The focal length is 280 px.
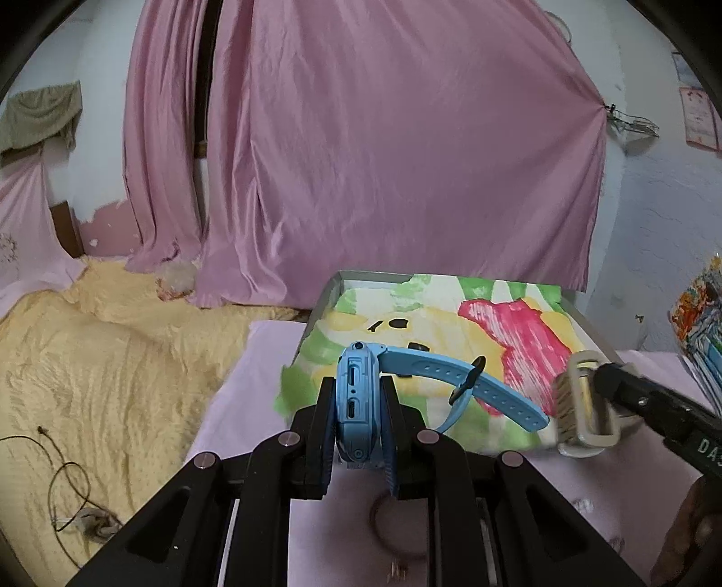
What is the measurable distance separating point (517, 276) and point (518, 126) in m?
0.579

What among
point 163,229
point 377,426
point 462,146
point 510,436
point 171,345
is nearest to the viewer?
point 377,426

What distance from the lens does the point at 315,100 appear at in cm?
70.5

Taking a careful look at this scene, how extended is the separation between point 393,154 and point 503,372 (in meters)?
0.804

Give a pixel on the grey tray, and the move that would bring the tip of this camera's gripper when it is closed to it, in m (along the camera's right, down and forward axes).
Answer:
(326,294), offset (-0.035, -0.058, 0.185)

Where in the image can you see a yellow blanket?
(113,361)

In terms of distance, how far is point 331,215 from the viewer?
2.857 ft

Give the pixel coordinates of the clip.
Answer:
(582,407)

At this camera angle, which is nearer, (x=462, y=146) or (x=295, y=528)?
(x=295, y=528)

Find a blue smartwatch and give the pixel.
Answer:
(433, 368)

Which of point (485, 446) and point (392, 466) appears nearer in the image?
point (392, 466)

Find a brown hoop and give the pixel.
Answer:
(384, 528)

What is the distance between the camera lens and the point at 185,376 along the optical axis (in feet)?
1.840

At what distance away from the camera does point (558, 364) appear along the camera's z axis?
0.262m

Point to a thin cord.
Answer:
(68, 488)

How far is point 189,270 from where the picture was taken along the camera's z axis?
3.285ft

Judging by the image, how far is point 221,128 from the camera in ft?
2.379

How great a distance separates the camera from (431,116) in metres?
0.732

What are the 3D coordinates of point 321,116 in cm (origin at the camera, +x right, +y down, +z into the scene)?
(-11.6, -64.6, 73.5)

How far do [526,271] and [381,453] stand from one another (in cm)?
107.5

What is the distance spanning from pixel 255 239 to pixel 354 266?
13.48 inches

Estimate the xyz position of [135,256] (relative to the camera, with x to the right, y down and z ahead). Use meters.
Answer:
(-1.281, -0.336, 1.200)

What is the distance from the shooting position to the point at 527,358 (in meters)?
0.273
